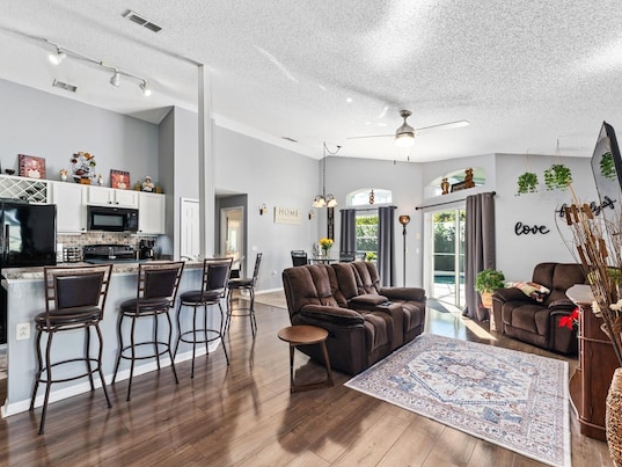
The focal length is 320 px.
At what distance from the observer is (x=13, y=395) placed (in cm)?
222

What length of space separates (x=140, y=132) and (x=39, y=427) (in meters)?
5.18

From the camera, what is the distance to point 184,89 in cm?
474

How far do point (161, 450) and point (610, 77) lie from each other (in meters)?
4.58

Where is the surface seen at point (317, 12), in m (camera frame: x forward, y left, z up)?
(2.64, -0.05, 1.81)

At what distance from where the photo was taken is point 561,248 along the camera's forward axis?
209 inches

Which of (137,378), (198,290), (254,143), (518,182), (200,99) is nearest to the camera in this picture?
(137,378)

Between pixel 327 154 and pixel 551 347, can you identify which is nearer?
pixel 551 347

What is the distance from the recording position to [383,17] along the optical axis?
2618 mm

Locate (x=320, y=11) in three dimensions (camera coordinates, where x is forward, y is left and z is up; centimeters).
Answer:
(262, -6, 181)

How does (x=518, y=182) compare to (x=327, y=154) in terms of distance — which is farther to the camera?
(x=327, y=154)

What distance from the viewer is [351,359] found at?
10.1 feet

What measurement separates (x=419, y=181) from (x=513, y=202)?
214 centimetres

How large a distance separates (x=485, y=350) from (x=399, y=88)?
127 inches

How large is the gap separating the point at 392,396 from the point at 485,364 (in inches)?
54.8

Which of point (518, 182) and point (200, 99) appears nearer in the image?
point (200, 99)

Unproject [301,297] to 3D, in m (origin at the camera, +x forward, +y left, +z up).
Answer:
(3.51, 0.12, -0.71)

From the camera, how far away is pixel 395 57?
3110 millimetres

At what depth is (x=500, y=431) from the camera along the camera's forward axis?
2.28 meters

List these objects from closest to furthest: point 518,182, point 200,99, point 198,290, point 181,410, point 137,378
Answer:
point 181,410 < point 137,378 < point 198,290 < point 200,99 < point 518,182

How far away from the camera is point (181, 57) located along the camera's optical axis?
12.1 feet

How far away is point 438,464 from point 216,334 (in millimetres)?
2709

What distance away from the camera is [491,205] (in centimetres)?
571
